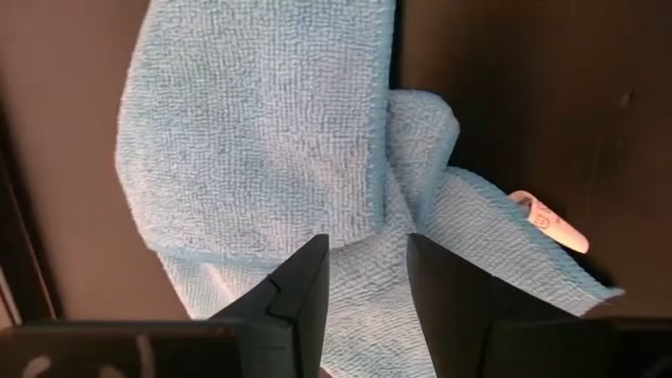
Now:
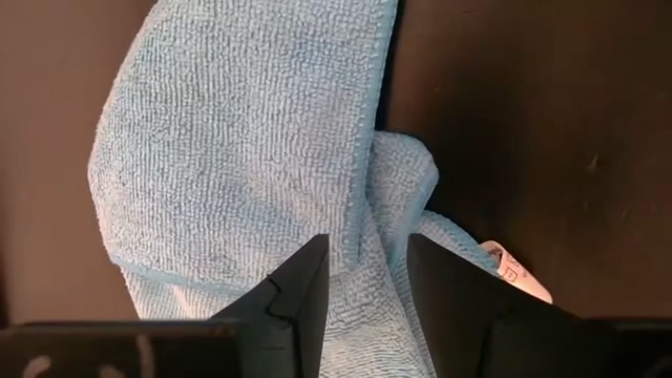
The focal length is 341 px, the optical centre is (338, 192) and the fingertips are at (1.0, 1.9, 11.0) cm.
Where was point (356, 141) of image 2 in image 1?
[371, 101]
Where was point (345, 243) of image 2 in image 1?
[370, 206]
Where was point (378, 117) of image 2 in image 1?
[391, 76]
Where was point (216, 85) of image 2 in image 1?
[226, 61]
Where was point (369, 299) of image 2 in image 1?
[399, 260]
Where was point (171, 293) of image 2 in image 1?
[207, 273]
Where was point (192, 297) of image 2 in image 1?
[227, 274]
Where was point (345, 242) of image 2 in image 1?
[370, 204]
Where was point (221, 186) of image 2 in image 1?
[242, 162]
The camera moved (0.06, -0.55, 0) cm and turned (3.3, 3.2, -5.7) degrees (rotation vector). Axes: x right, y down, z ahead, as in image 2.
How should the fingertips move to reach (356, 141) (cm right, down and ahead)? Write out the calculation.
In image 1: (371, 101)
Lens distortion: small
Corrected for the turn = (371, 101) rotated by (-3.3, -3.2, 5.7) degrees = (359, 125)
Shift in y = 125 − 141 = -16 px
Pixels from centre = 125 − 192 = -67 px
Depth = (focal length × move down − pixels from centre × move ahead) ÷ shift = (341 × (-0.55) − (-67) × 0) ÷ (-16) = (-187.55 − 0) ÷ (-16) = -187.55 ÷ (-16) = 11.7 cm
Right of the camera = (x − centre x) × depth ÷ focal length = (356 − 338) × 11.7 ÷ 341 = 0.6 cm
Down from the camera = (y − centre y) × depth ÷ focal length = (141 − 192) × 11.7 ÷ 341 = -1.7 cm
From the fingertips = (right, down, depth) − fingertips = (0.6, -1.7, 11.7) − (1.0, 1.9, 11.0) = (-0.4, -3.6, 0.7) cm
Between the fingers? no
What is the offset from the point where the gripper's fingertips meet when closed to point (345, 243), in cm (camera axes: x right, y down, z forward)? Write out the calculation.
In image 1: (370, 206)
Lens distortion: small
Corrected for the turn = (370, 206) rotated by (-3.3, -3.2, 5.7) degrees = (348, 228)
Shift in y = 228 − 243 = -15 px
Pixels from centre = 228 − 192 = 36 px
Depth = (focal length × move down − pixels from centre × move ahead) ÷ shift = (341 × (-0.55) − 36 × 0) ÷ (-15) = (-187.55 − 0) ÷ (-15) = -187.55 ÷ (-15) = 12.5 cm
Right of the camera = (x − centre x) × depth ÷ focal length = (345 − 338) × 12.5 ÷ 341 = 0.3 cm
Down from the camera = (y − centre y) × depth ÷ focal length = (243 − 192) × 12.5 ÷ 341 = 1.9 cm
From the fingertips = (right, down, depth) − fingertips = (0.3, 1.9, 12.5) − (1.0, 1.9, 11.0) = (-0.7, 0.0, 1.5) cm
Between the fingers? maybe
